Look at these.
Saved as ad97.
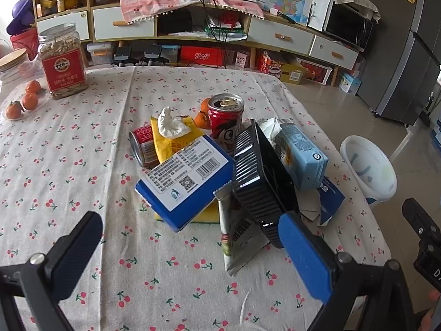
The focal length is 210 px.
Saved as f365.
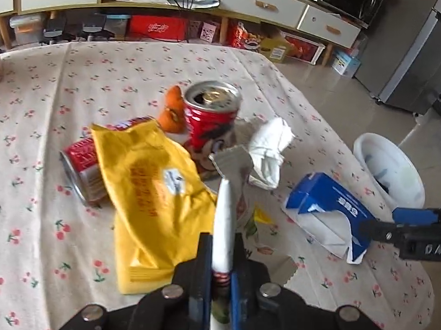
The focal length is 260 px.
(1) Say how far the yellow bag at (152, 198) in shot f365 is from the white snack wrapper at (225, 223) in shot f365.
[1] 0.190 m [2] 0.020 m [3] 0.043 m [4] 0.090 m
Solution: [4] 0.090 m
